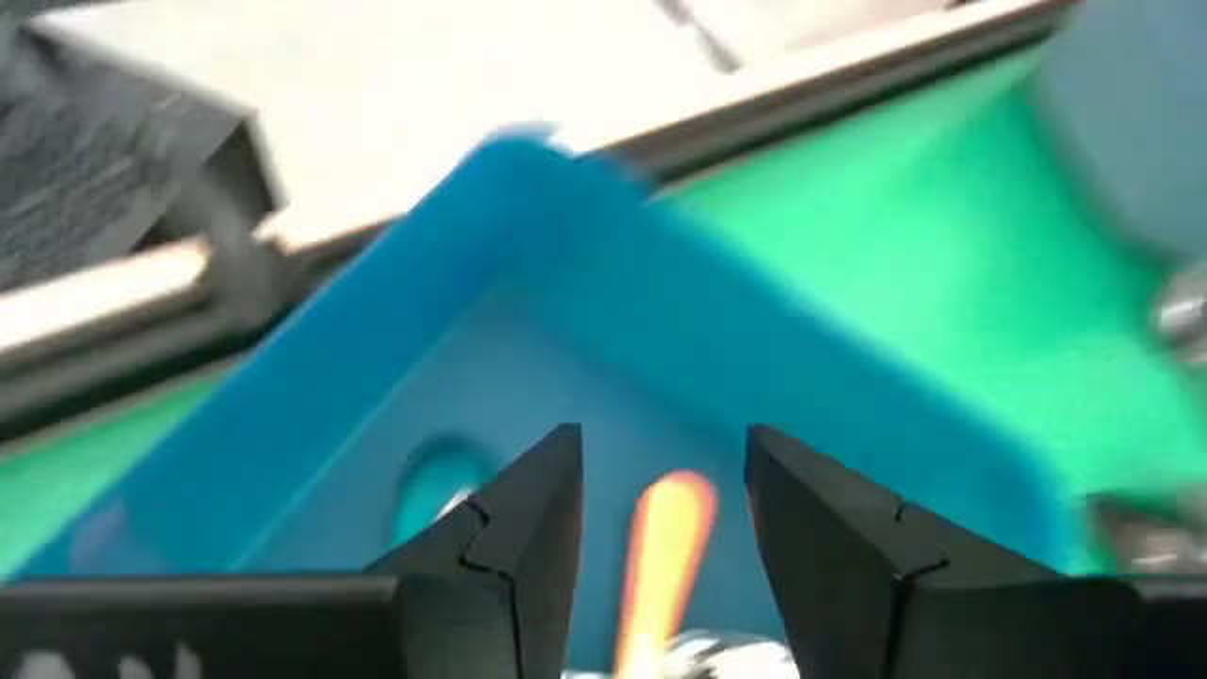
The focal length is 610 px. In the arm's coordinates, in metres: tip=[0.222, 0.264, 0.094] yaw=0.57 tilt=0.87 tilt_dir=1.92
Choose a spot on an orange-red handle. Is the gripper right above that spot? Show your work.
Orange-red handle: at (664, 538)
Going straight down, the gripper lands at: (571, 542)
Gap right in the image ~ 0.028 m
Gap up in the image ~ 0.001 m
Image right, in the arm's axes = (cos(yaw), sin(yaw)) = (cos(0.57), sin(0.57)) = (0.842, 0.540)
Image up, in the arm's axes = (-sin(yaw), cos(yaw)) = (-0.540, 0.842)
Move = gap right * image right + gap up * image up = 0.028 * (0.842, 0.540) + 0.001 * (-0.540, 0.842) = (0.023, 0.016) m
Target = tip + move = (0.222, 0.264) + (0.023, 0.016) = (0.245, 0.280) m
Length of the move = sqrt(0.023**2 + 0.016**2) = 0.028 m
Lined up (within 0.02 m)? 0.028 >= 0.02, so no
